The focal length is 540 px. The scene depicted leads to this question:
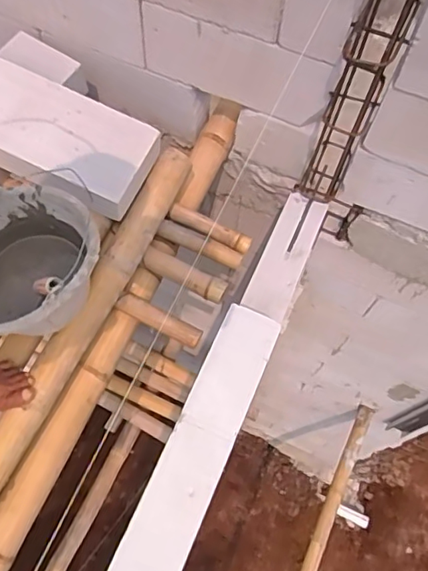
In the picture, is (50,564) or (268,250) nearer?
(268,250)

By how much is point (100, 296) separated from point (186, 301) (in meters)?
1.361

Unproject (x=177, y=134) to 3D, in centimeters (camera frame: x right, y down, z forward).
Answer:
(-10.2, -41.1, 143.5)

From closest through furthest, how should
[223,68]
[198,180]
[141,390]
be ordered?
1. [223,68]
2. [198,180]
3. [141,390]

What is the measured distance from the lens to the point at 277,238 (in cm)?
130.1

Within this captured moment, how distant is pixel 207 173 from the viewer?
1427 millimetres

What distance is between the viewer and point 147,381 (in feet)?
8.733

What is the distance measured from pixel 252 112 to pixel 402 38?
0.406 meters

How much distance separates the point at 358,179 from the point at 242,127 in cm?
31.6

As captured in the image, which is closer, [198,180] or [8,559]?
[8,559]

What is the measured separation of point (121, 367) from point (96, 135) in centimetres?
183.7

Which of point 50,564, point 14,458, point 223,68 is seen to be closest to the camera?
point 14,458

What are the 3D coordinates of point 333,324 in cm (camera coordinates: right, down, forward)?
(44.9, 14.5, 205.0)

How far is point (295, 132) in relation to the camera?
126.2 cm

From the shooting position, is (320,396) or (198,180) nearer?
(198,180)

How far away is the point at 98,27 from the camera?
1242 mm

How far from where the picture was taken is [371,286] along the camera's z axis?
1.684 m

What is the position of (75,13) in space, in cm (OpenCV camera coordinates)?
(-33.1, -64.7, 123.4)

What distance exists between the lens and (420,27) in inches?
35.92

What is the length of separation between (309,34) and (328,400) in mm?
2111

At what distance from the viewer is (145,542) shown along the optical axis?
0.822 m

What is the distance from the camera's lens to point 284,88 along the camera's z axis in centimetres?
115.5

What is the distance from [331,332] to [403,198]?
0.910 metres
